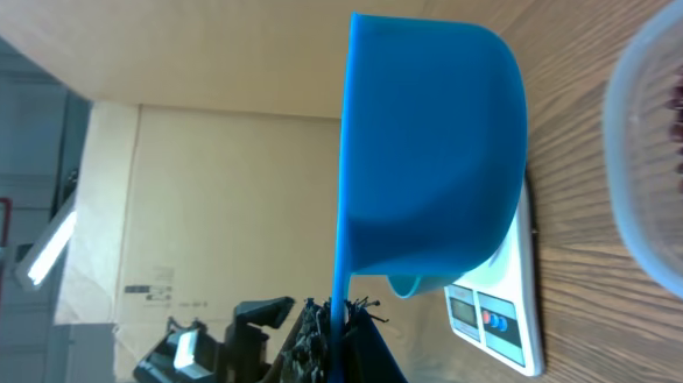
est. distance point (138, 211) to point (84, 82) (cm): 34.8
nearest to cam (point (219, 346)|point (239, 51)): point (219, 346)
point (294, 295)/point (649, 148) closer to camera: point (649, 148)
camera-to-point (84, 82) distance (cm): 87.8
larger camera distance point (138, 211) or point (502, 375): point (138, 211)
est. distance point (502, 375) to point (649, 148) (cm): 29.3
